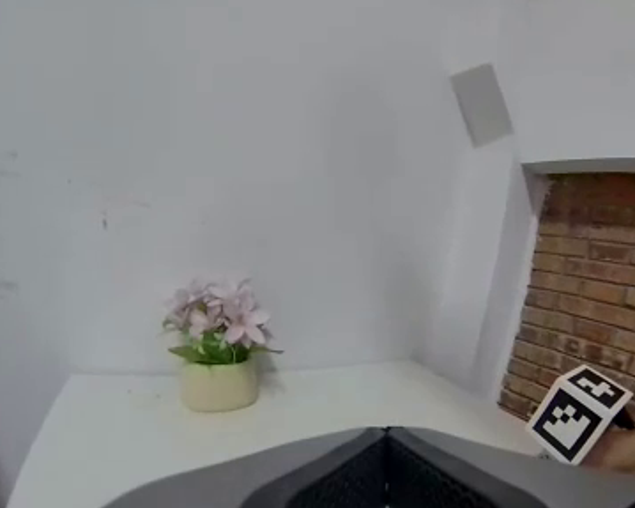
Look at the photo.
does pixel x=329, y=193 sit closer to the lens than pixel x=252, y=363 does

no

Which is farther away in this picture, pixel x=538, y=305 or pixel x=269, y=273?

pixel x=538, y=305

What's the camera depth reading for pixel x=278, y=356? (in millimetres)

roughly 563 millimetres

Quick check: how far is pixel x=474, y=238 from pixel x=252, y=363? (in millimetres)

roughly 686 millimetres

